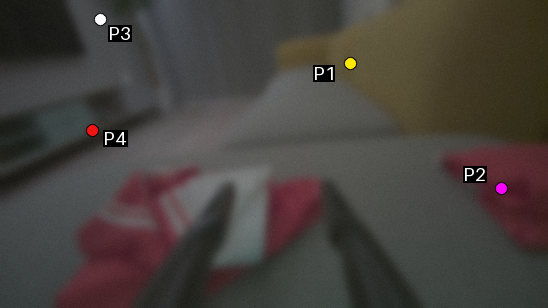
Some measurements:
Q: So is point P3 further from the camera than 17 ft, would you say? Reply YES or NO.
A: NO.
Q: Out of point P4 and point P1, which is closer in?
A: Point P1.
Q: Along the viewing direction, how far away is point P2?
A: 0.7 ft.
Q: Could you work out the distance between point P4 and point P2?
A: 8.8 ft.
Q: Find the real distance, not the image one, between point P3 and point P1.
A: 9.9 ft.
